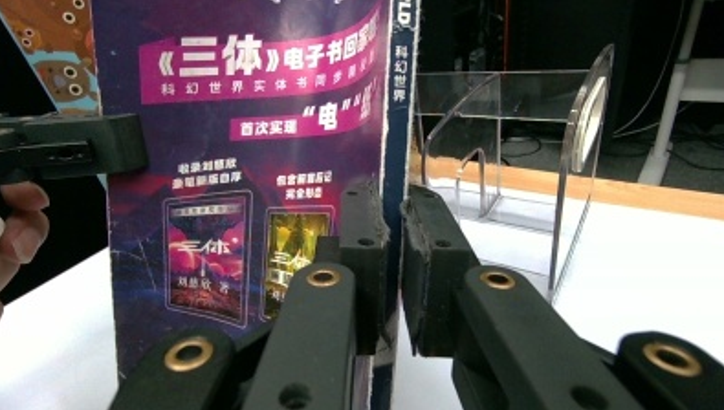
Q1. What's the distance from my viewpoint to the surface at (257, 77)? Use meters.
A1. About 0.168 m.

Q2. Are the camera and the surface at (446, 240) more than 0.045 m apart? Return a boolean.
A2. True

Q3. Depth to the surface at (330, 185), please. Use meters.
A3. About 0.173 m.

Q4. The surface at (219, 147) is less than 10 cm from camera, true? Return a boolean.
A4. False

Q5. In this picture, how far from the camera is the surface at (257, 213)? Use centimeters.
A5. About 17.9 cm.

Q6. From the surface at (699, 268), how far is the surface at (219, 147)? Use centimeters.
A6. About 32.4 cm.

